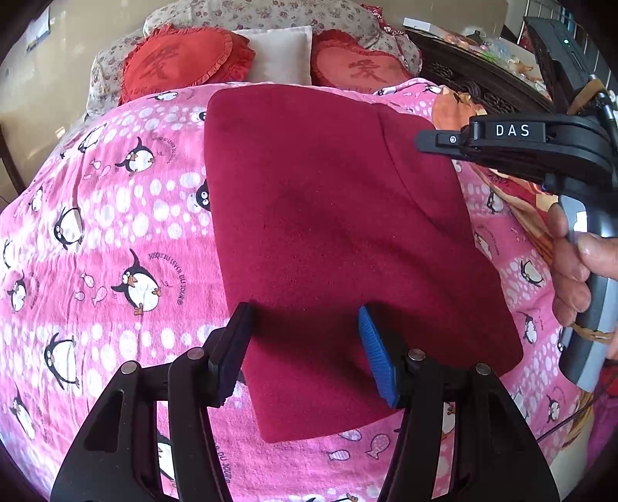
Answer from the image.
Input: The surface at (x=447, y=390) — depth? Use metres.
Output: 0.06
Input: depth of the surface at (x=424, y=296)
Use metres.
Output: 0.13
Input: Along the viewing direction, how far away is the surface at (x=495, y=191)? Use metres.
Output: 0.28
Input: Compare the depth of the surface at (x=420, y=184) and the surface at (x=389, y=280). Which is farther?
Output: surface at (x=420, y=184)
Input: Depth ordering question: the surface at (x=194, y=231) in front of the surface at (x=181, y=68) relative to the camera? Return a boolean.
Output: True
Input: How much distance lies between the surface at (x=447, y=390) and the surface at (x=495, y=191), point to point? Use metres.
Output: 0.36
